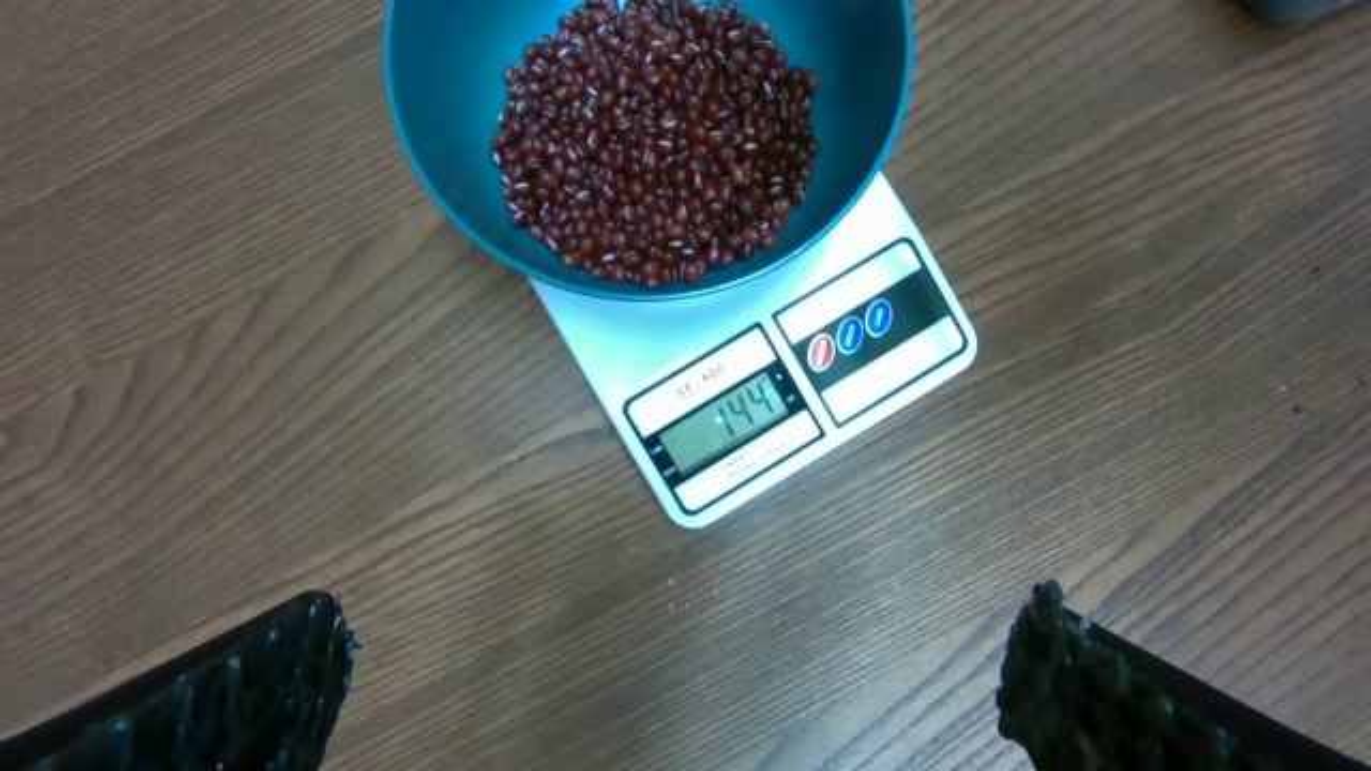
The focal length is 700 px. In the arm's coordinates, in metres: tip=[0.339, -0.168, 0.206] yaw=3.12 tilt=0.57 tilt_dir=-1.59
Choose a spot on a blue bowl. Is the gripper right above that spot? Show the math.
Blue bowl: pixel (455, 39)
Going straight down, the gripper lands at: (686, 523)
Error right in the picture ≈ -0.084 m
Error up in the picture ≈ 0.174 m
Picture right, in the arm's axes = (cos(yaw), sin(yaw)) = (cos(3.12), sin(3.12)) = (-1.000, 0.022)
Picture up, in the arm's axes = (-sin(yaw), cos(yaw)) = (-0.022, -1.000)
Move = error right × picture right + error up × picture up = -0.084 × (-1.000, 0.022) + 0.174 × (-0.022, -1.000) = (0.080, -0.176) m
Target = tip + move = (0.339, -0.168) + (0.080, -0.176) = (0.419, -0.344) m
Distance to move = √(0.080² + (-0.176)²) = 0.193 m
Lined up (within 0.02 m)? 0.193 ≥ 0.02, so no
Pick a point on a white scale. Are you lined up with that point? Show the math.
White scale: pixel (750, 373)
Going straight down, the gripper lands at: (686, 523)
Error right in the picture ≈ 0.027 m
Error up in the picture ≈ 0.063 m
Picture right, in the arm's axes = (cos(yaw), sin(yaw)) = (cos(3.12), sin(3.12)) = (-1.000, 0.022)
Picture up, in the arm's axes = (-sin(yaw), cos(yaw)) = (-0.022, -1.000)
Move = error right × picture right + error up × picture up = 0.027 × (-1.000, 0.022) + 0.063 × (-0.022, -1.000) = (-0.028, -0.062) m
Target = tip + move = (0.339, -0.168) + (-0.028, -0.062) = (0.311, -0.230) m
Distance to move = √((-0.028)² + (-0.062)²) = 0.068 m
Lined up (within 0.02 m)? 0.068 ≥ 0.02, so no
